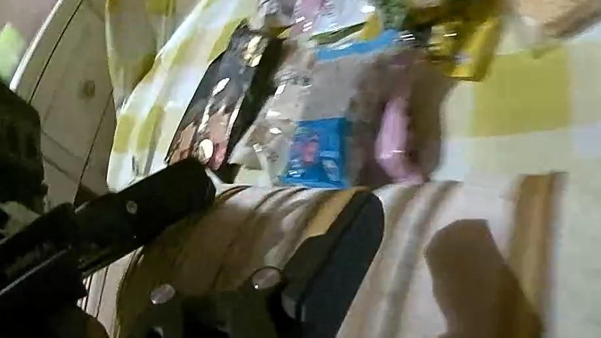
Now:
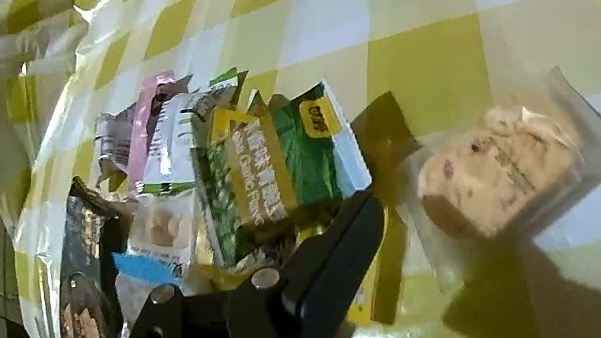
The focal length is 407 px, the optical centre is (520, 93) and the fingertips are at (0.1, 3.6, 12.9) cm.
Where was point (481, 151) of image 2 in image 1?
out of view
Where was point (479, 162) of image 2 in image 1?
out of view
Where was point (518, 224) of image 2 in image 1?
[567, 18]
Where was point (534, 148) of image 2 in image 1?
out of view
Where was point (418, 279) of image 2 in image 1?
[504, 57]
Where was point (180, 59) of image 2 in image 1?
out of view
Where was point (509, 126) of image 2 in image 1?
out of view
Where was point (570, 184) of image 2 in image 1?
[600, 2]
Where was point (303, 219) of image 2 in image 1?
[447, 13]
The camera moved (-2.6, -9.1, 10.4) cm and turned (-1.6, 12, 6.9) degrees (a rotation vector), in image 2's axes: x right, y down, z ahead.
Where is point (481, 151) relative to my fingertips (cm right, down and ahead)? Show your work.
Match in image 1: out of view, so can't triangulate
Estimated depth ≈ 13.6 cm
Right of the camera = (x - centre x) * depth / focal length = (481 - 520) * 13.6 / 407 = -1.3 cm
Down from the camera = (y - centre y) * depth / focal length = (151 - 93) * 13.6 / 407 = 1.9 cm
Offset = (right, down, depth) - fingertips = (-1.3, 1.9, 13.6) - (0.1, 3.6, 12.9) = (-1.4, -1.7, 0.7) cm
Between the fingers? maybe
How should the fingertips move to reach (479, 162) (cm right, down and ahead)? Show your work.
Match in image 1: out of view, so can't triangulate
Estimated depth ≈ 13.4 cm
Right of the camera = (x - centre x) * depth / focal length = (479 - 520) * 13.4 / 407 = -1.3 cm
Down from the camera = (y - centre y) * depth / focal length = (162 - 93) * 13.4 / 407 = 2.3 cm
Offset = (right, down, depth) - fingertips = (-1.3, 2.3, 13.4) - (0.1, 3.6, 12.9) = (-1.4, -1.3, 0.5) cm
Between the fingers? maybe
